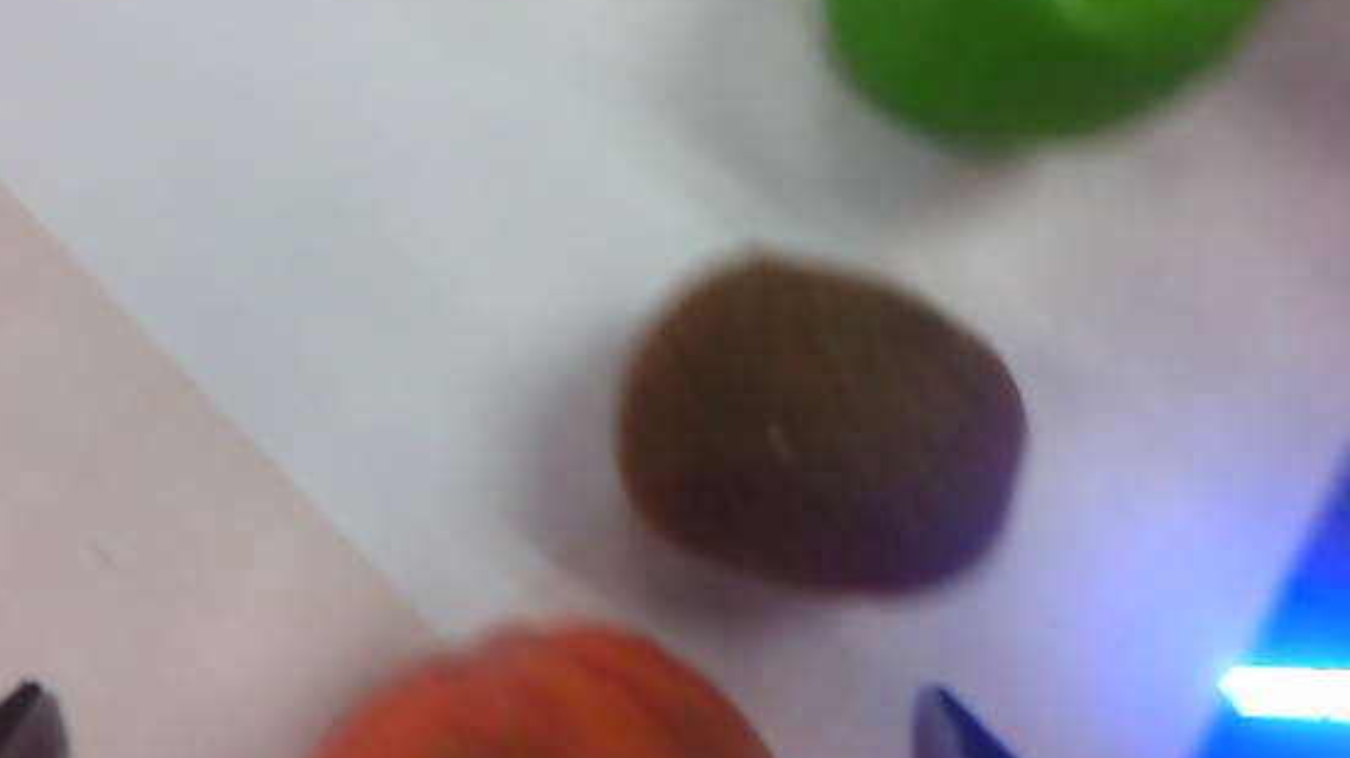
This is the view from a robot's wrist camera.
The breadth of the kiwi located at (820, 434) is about 6.6 cm.
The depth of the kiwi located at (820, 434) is 17.6 cm.
